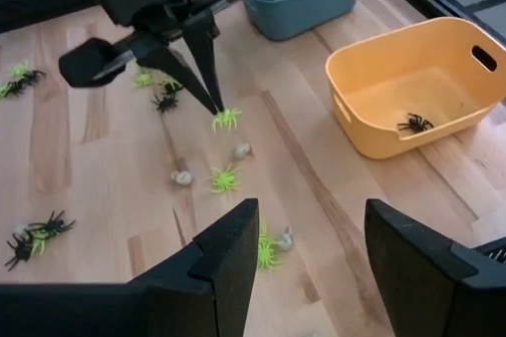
- Which do the jaws come closer to, the dark spider at pixel [23, 248] or the small yellow-green spider at pixel [224, 177]?
- The small yellow-green spider
- From this vantage point, how far off is the black spider at pixel [412, 125]?
- 31.1 centimeters
- how far sideways is the black spider at pixel [412, 125] from the tool tip
- 10.9 centimeters to the right
